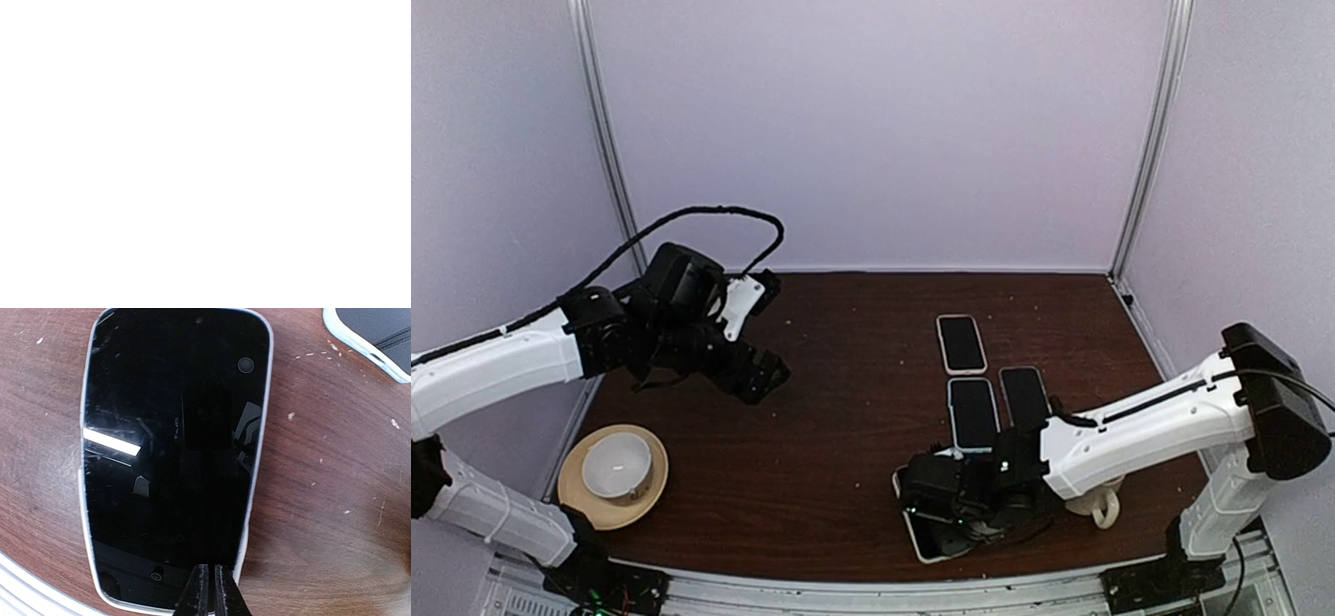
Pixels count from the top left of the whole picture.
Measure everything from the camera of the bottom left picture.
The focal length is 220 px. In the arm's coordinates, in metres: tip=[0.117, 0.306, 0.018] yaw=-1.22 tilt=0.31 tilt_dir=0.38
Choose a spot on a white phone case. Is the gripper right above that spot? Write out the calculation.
White phone case: pixel (255, 476)
Spot straight below the gripper: (212, 577)
Offset right in the image: about 0.019 m
Offset up in the image: about 0.047 m
Image right, in the arm's axes = (cos(yaw), sin(yaw)) = (cos(-1.22), sin(-1.22)) = (0.344, -0.939)
Image up, in the arm's axes = (-sin(yaw), cos(yaw)) = (0.939, 0.344)
Move = offset right * image right + offset up * image up = 0.019 * (0.344, -0.939) + 0.047 * (0.939, 0.344) = (0.051, -0.002) m
New position = tip + move = (0.117, 0.306) + (0.051, -0.002) = (0.168, 0.304) m
Distance to move = sqrt(0.051^2 + (-0.002)^2) = 0.051 m
Lined up (within 0.02 m)? 0.051 >= 0.02, so no
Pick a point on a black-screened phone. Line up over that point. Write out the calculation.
Black-screened phone: pixel (174, 450)
Spot straight below the gripper: (212, 577)
Offset right in the image: about -0.013 m
Offset up in the image: about 0.059 m
Image right, in the arm's axes = (cos(yaw), sin(yaw)) = (cos(-1.22), sin(-1.22)) = (0.344, -0.939)
Image up, in the arm's axes = (-sin(yaw), cos(yaw)) = (0.939, 0.344)
Move = offset right * image right + offset up * image up = -0.013 * (0.344, -0.939) + 0.059 * (0.939, 0.344) = (0.051, 0.033) m
New position = tip + move = (0.117, 0.306) + (0.051, 0.033) = (0.168, 0.339) m
Distance to move = sqrt(0.051^2 + 0.033^2) = 0.061 m
Lined up before the move (within 0.02 m)? 0.061 >= 0.02, so no
